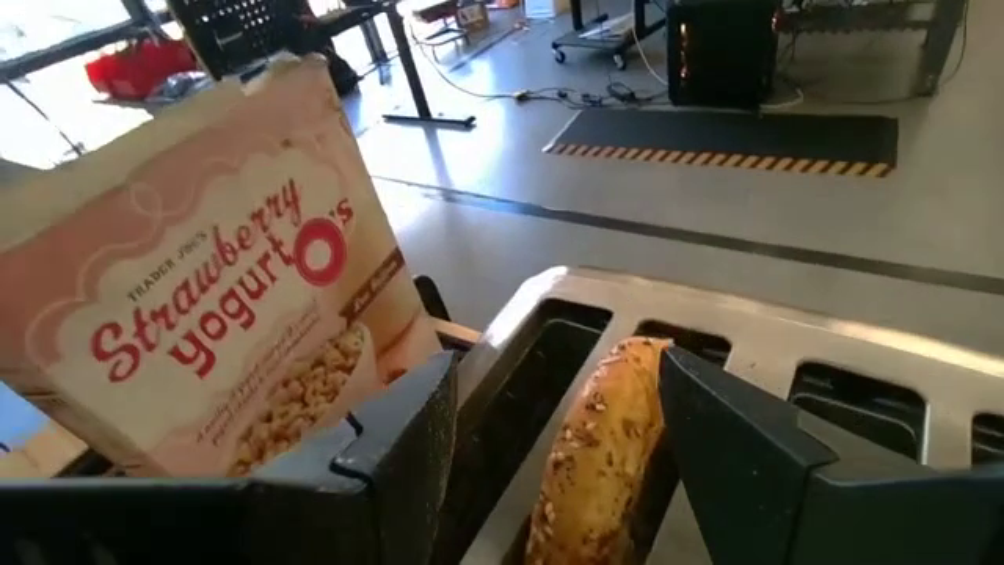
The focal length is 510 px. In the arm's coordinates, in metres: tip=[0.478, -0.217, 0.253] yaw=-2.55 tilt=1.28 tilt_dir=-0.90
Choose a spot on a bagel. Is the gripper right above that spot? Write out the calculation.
Bagel: at (604, 452)
Spot straight below the gripper: (599, 512)
Error right in the picture ≈ 0.005 m
Error up in the picture ≈ 0.015 m
Picture right, in the arm's axes = (cos(yaw), sin(yaw)) = (cos(-2.55), sin(-2.55)) = (-0.830, -0.558)
Picture up, in the arm's axes = (-sin(yaw), cos(yaw)) = (0.558, -0.830)
Move = error right * picture right + error up * picture up = 0.005 * (-0.830, -0.558) + 0.015 * (0.558, -0.830) = (0.004, -0.015) m
Goal = tip + move = (0.478, -0.217) + (0.004, -0.015) = (0.482, -0.232) m
Length of the move = sqrt(0.004^2 + (-0.015)^2) = 0.016 m
Lined up (within 0.02 m)? 0.016 < 0.02, so yes
